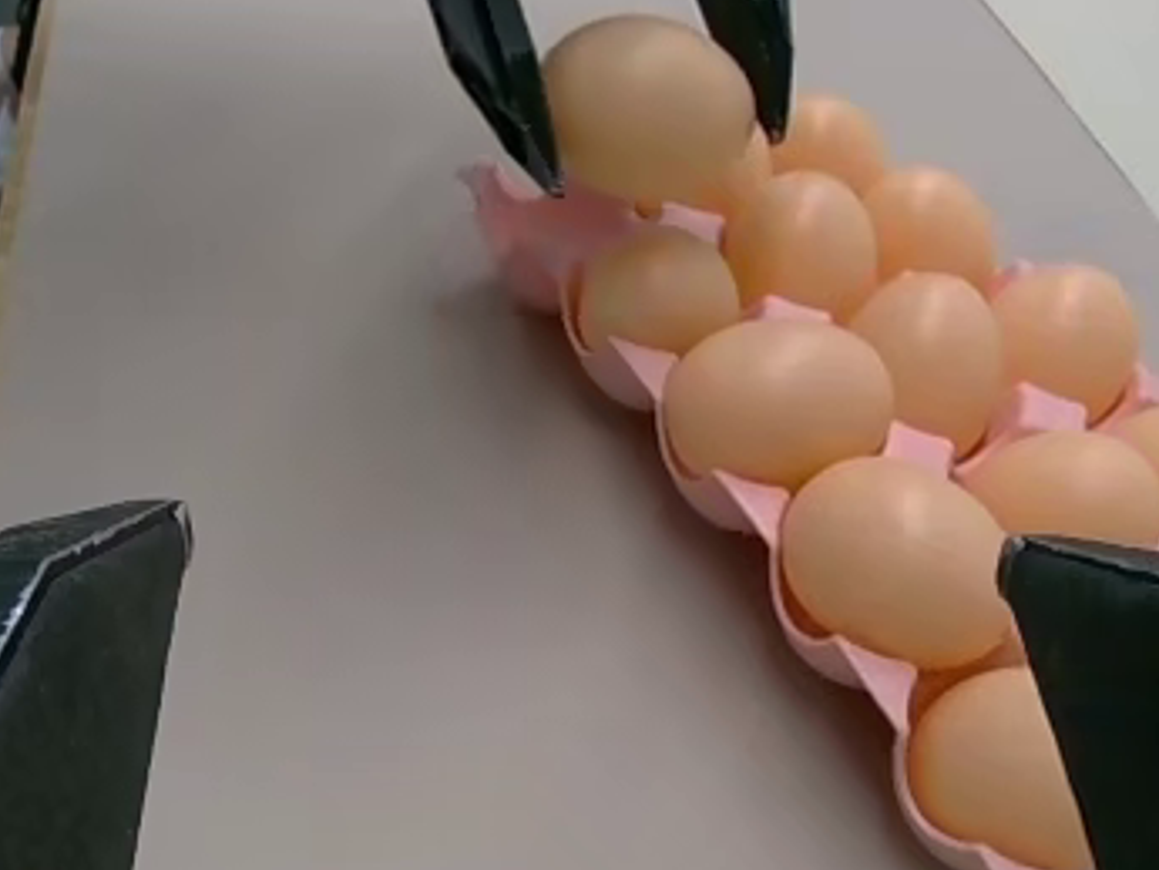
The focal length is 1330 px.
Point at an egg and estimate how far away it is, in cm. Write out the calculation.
Location: (888, 552)
Endpoints: (863, 646), (937, 474)
Size in the image = √((937 - 863)² + (646 - 474)²) = 187 px
Real size ≈ 3.8 cm
Distance = focal length · real size / size in the image = 1330 · 3.8 / 187 = 27.0 cm
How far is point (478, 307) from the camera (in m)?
0.352
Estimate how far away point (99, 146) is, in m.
0.377
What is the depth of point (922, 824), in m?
0.245
